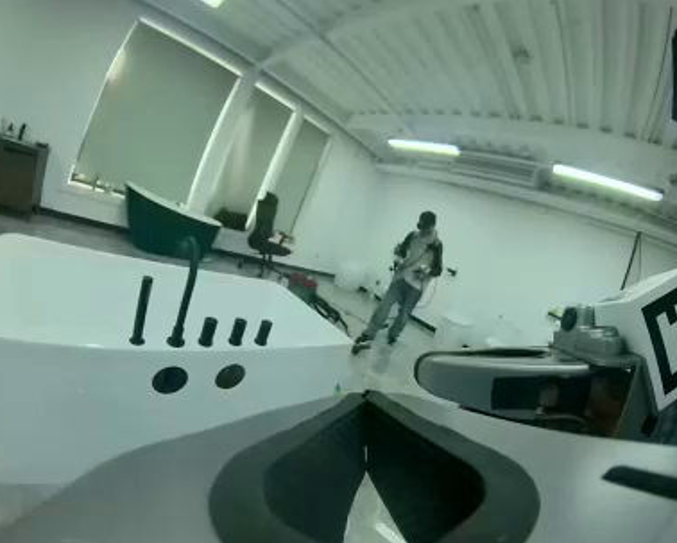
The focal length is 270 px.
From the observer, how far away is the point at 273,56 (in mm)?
2824

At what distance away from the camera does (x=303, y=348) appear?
1064 millimetres

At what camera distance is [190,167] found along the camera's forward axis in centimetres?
343.7

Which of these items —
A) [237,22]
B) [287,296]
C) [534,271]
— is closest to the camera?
[287,296]

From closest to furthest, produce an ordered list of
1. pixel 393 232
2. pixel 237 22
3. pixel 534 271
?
pixel 237 22, pixel 534 271, pixel 393 232

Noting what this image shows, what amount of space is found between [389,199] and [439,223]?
1.221 meters

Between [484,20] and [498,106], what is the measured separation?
114.4 cm

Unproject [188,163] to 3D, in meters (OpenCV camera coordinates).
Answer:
(-2.114, -1.480, 3.404)

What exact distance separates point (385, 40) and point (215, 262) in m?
3.314

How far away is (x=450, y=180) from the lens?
405.8 cm

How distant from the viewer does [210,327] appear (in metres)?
0.778

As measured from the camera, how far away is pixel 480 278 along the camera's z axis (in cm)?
394.2

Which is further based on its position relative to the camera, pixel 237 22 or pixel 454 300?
pixel 454 300

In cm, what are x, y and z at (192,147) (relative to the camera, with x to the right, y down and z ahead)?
(-205.1, -169.1, 333.7)

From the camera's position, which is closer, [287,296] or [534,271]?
[287,296]

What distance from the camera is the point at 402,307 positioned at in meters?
3.096

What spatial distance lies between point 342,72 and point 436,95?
121.2cm

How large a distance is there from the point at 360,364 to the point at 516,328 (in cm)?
240.3

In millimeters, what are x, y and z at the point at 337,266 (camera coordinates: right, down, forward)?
(-19, -111, 5654)

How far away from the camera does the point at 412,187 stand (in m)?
4.932

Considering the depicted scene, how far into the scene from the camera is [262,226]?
12.663 feet

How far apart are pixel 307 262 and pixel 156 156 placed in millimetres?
3052

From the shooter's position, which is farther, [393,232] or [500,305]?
[393,232]
